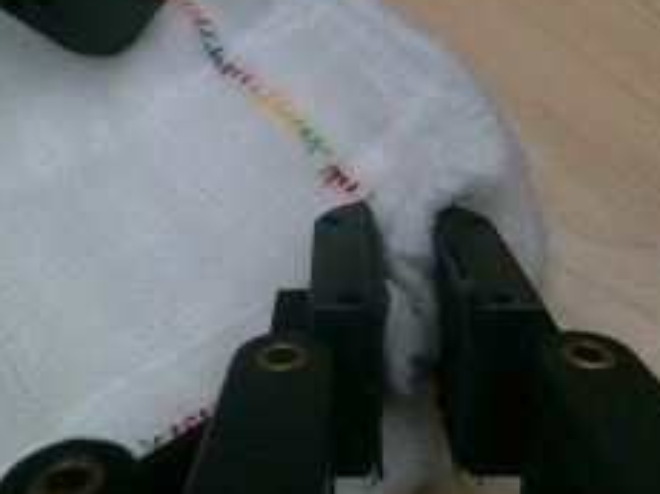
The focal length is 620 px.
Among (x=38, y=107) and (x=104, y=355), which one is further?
(x=38, y=107)

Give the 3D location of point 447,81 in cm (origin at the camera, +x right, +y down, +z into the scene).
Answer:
(2.0, -2.8, 10.3)

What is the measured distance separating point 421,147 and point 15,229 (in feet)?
0.21

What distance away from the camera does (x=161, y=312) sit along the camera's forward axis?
0.09 meters

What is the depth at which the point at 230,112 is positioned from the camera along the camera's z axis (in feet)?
0.34

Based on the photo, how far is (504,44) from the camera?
136 mm

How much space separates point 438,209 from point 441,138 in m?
0.01

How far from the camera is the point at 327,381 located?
0.06 m

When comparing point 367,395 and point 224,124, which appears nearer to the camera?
point 367,395

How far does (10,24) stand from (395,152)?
8.3 centimetres

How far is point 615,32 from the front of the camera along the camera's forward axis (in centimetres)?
13.5

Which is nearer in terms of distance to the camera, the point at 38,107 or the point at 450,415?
the point at 450,415

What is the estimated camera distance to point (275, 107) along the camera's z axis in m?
0.10

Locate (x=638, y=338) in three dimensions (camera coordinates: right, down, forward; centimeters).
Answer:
(5.5, 1.6, 11.1)

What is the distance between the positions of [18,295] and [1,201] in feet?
0.06

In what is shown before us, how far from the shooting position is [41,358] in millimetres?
89

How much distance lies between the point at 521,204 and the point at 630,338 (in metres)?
0.04

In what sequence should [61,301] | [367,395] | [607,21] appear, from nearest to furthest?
[367,395], [61,301], [607,21]

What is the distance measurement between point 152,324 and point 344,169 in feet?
0.12

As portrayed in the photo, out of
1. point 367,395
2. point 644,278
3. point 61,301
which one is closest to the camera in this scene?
point 367,395

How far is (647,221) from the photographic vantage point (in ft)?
0.39

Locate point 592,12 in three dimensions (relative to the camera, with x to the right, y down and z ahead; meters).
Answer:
(0.060, -0.054, 0.137)

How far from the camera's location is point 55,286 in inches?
3.67
